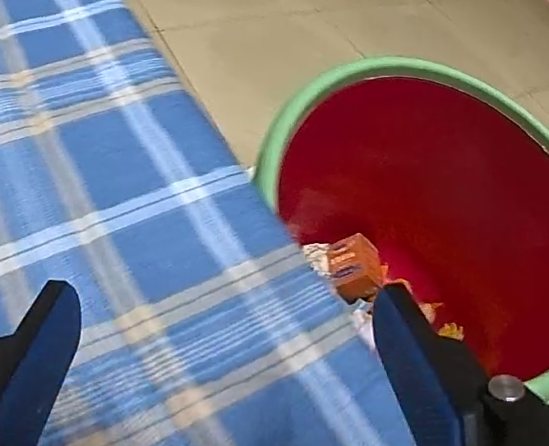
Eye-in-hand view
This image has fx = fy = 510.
Query: ok so point (163, 177) and point (224, 422), which one is further away from the camera in this shot
Reply in plain English.
Result: It would be point (163, 177).
Query: ok so point (518, 75) and point (377, 122), which one is further away from the camera in this shot
Reply in plain English.
Result: It would be point (518, 75).
Query: ok so point (519, 268) and point (145, 297), which one is further away from the camera in this shot
Reply in plain English.
Result: It would be point (519, 268).
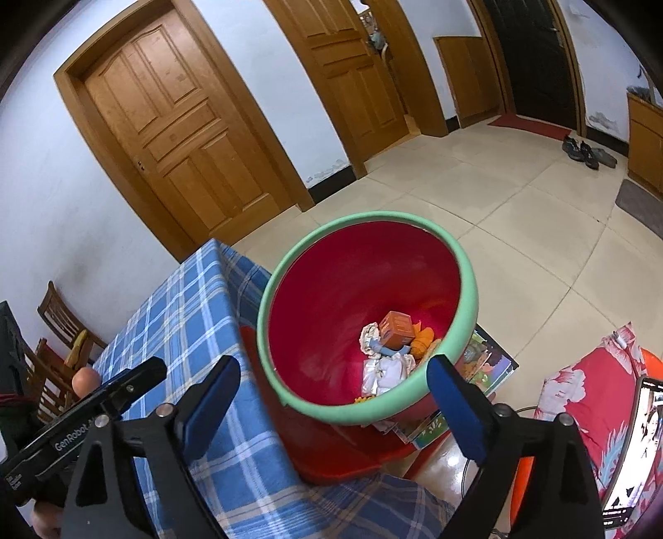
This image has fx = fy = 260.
Query: ok so point (308, 328) and point (291, 74), which one is further away from the camera in this shot
Reply in plain English.
Result: It would be point (291, 74).
Query: ok so point (455, 178) and point (288, 280), which one is further away from the camera in this shot
Reply in plain English.
Result: It would be point (455, 178).
Query: ok so point (425, 205) and point (511, 403), which one is further away from the camera in this shot
Reply in plain English.
Result: It would be point (425, 205).
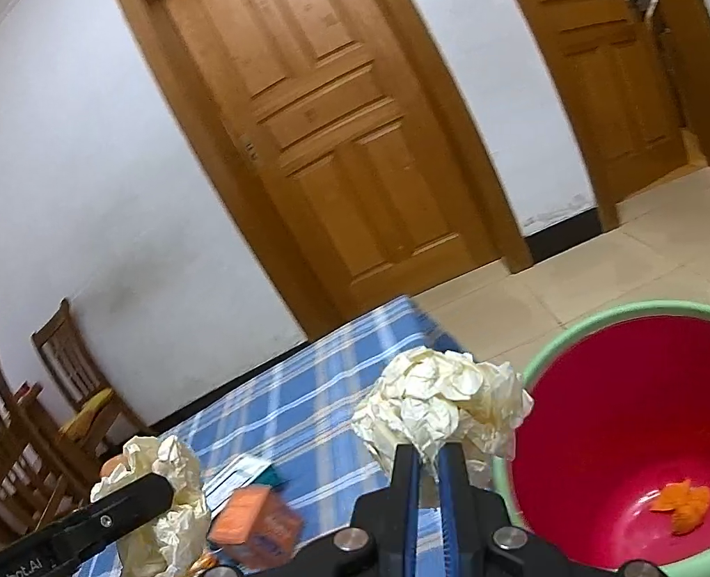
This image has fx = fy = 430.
Query: ok so point (598, 108) and point (487, 97), which one is further away from the camera in this shot
Reply in plain English.
Result: It would be point (598, 108).
Query: ok so point (557, 473) and point (79, 365), which one is further away from the camera in this shot
Reply in plain English.
Result: It would be point (79, 365).
Query: ok so point (296, 343) and point (472, 8), which one is further away from the camera in this shot
Reply in plain English.
Result: It would be point (296, 343).
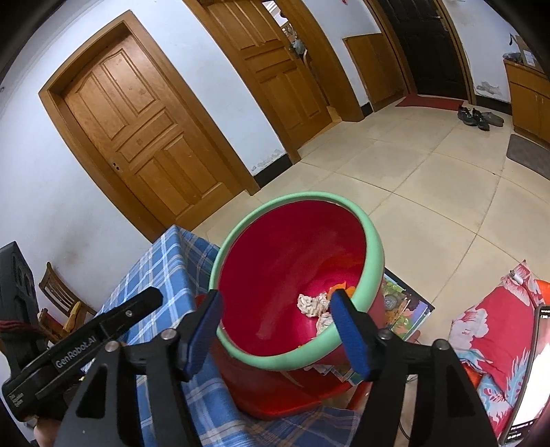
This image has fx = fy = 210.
Query: ok so point (383, 169) and point (220, 233), which one is further away from the camera in this shot
Reply in plain English.
Result: It would be point (220, 233).
Query: ok so point (348, 289) and point (305, 197), which one is further away from the camera in this shot
Reply in plain English.
Result: It would be point (348, 289).
Query: ok so point (347, 200) and point (103, 165), which one is further away from the camera in this shot
Reply in plain English.
Result: It would be point (103, 165).
